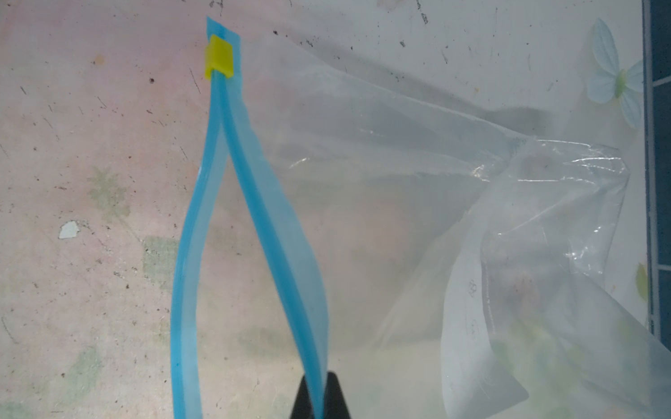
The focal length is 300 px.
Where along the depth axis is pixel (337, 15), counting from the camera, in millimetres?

248 millimetres.

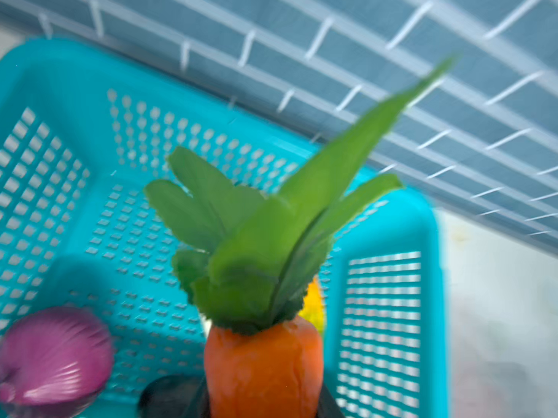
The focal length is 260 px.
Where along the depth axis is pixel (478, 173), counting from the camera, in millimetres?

394 millimetres.

